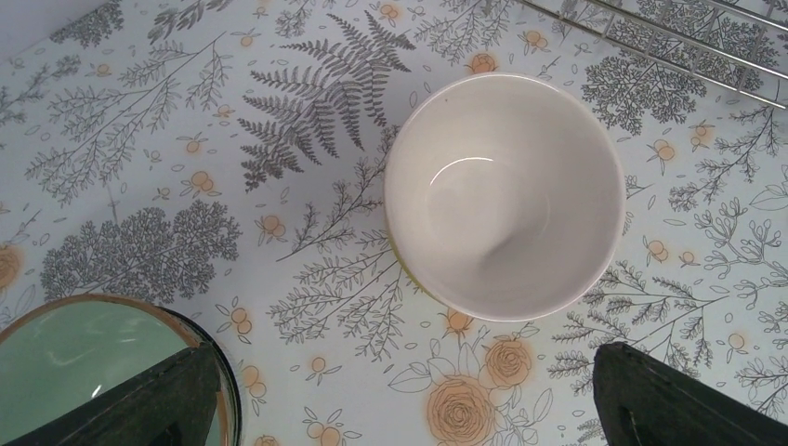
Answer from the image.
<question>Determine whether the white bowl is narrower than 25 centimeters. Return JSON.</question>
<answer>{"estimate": true}</answer>
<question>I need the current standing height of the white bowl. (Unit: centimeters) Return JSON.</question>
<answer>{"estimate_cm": 8.5}</answer>
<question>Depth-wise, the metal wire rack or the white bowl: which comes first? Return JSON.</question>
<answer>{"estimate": "white bowl"}</answer>
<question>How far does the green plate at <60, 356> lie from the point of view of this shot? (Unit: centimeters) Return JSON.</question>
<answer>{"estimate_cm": 18.4}</answer>
